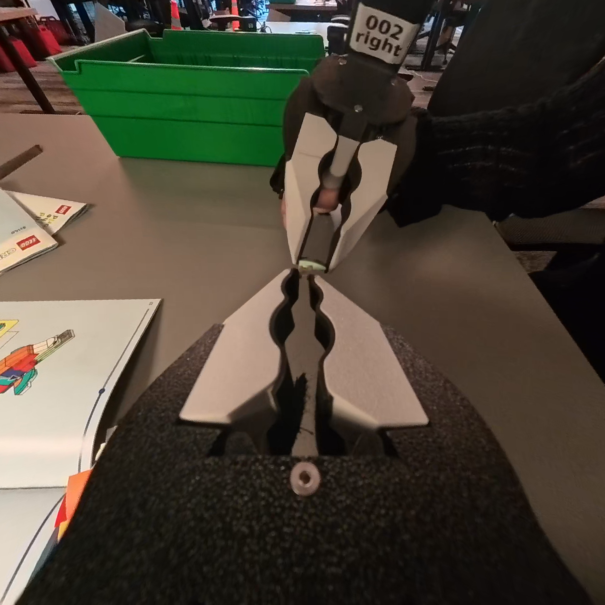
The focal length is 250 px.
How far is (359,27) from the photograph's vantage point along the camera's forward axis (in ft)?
0.54

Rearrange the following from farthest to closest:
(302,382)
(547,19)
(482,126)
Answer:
(547,19), (482,126), (302,382)

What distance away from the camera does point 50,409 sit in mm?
142

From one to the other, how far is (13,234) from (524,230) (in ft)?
2.09

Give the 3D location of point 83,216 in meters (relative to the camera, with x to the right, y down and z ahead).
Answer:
(-0.235, -0.092, 0.272)

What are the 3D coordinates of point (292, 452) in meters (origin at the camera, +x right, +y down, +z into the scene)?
(-0.006, 0.084, 0.142)

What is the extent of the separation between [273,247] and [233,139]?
0.18 m

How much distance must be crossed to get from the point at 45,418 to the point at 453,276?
0.993 feet

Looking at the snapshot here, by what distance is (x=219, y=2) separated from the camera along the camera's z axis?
12.629 ft

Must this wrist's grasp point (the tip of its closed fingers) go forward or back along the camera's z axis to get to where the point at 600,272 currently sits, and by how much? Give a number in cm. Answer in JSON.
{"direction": "forward", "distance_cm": 6.3}

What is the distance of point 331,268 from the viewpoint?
0.504ft

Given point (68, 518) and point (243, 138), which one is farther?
point (243, 138)

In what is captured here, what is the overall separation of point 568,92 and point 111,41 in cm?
52.4

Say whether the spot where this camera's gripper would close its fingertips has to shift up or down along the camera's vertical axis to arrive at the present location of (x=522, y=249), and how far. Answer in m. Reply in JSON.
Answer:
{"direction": "up", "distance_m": 0.068}

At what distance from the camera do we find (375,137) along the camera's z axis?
180mm

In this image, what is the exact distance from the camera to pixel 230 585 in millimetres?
38

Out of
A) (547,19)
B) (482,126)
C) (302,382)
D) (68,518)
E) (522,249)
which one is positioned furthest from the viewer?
(547,19)

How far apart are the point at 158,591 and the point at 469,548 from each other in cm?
4.9

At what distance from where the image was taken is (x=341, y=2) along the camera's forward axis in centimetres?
289.1

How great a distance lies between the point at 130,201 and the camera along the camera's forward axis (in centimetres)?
29.0

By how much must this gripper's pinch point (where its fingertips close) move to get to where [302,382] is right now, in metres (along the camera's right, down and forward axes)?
(-0.001, 0.068, 0.014)

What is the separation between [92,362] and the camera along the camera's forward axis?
6.38 inches

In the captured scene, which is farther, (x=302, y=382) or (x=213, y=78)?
(x=213, y=78)

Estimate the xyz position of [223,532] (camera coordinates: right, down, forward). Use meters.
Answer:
(-0.013, 0.039, 0.043)

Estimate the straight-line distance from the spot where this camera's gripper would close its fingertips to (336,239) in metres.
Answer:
0.03

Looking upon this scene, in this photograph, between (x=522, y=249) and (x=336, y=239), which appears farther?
(x=522, y=249)

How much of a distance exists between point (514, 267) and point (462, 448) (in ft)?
0.81
